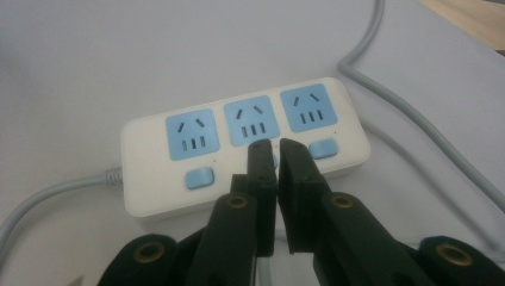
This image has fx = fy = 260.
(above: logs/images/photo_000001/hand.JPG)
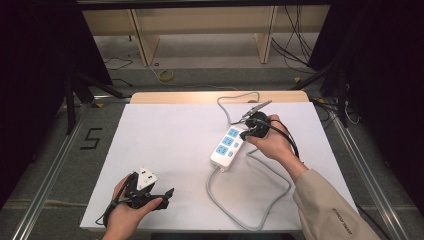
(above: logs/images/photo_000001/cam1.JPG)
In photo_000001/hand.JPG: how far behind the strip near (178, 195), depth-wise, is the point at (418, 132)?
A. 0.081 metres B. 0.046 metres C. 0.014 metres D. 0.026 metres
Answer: B.
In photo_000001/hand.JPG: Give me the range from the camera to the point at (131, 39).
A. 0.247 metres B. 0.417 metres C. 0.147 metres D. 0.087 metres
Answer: A.
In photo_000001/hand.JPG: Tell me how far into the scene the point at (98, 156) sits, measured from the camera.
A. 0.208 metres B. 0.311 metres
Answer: A.
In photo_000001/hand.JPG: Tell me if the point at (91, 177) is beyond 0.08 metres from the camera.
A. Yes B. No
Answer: A.
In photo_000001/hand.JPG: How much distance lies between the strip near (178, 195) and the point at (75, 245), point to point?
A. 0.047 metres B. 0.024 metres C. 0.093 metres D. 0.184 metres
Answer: C.
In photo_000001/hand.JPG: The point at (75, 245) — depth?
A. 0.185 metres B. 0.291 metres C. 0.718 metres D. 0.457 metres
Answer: A.
